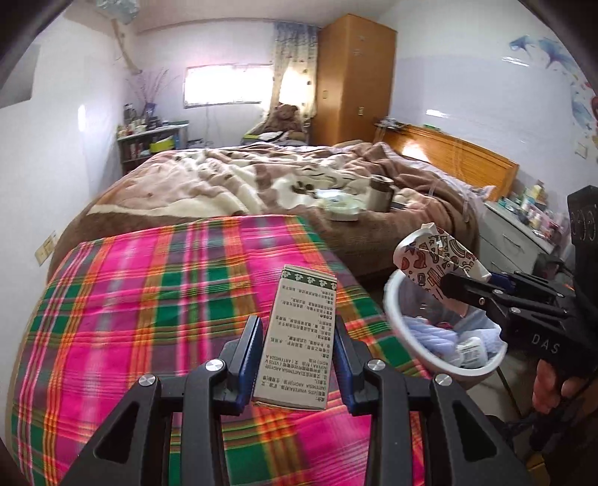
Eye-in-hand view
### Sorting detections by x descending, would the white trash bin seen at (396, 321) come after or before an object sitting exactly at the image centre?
before

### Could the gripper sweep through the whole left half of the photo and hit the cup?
no

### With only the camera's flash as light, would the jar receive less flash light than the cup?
yes

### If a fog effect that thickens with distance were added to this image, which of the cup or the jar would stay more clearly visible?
the cup

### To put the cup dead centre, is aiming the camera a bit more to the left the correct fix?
no

